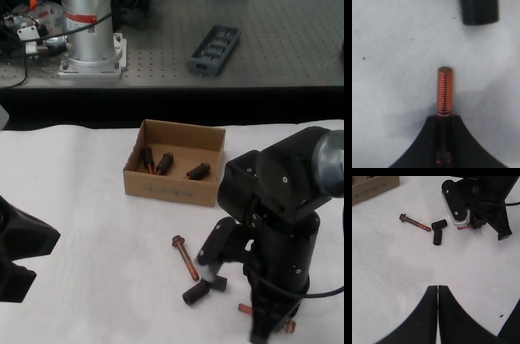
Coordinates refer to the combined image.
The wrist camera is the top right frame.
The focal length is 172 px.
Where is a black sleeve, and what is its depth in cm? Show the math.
Location: (479, 12)
Edges: (461, 12), (498, 12)
Size in pixels = 498 - 461 = 37 px
Actual size ≈ 1.8 cm
Depth = focal length * actual size / size in pixels = 172 * 1.8 / 37 = 8.4 cm
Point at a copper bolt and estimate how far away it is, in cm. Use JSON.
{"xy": [444, 91], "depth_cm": 10.1}
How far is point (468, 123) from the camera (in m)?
0.125
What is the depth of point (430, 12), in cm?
9.5
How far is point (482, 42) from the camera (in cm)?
10.1
